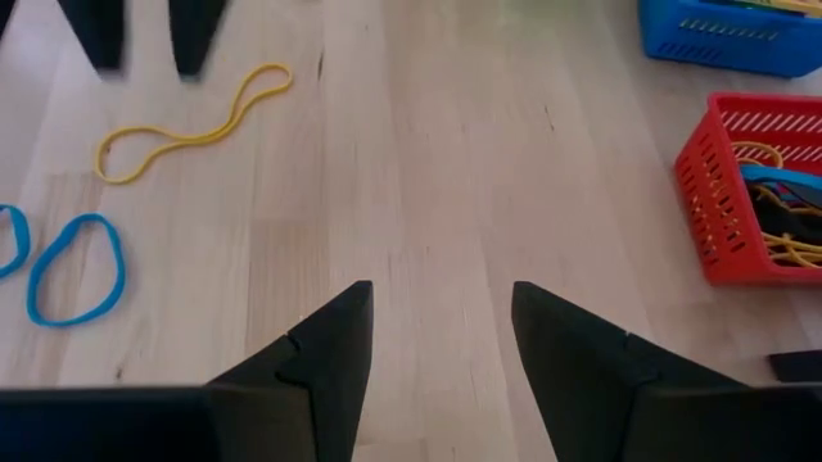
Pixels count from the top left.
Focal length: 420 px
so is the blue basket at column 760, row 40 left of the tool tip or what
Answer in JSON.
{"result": false}
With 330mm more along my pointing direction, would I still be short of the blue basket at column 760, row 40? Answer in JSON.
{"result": false}
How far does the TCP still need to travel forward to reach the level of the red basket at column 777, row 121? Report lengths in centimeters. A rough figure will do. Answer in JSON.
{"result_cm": 17}
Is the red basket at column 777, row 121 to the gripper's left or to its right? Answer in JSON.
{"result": "right"}
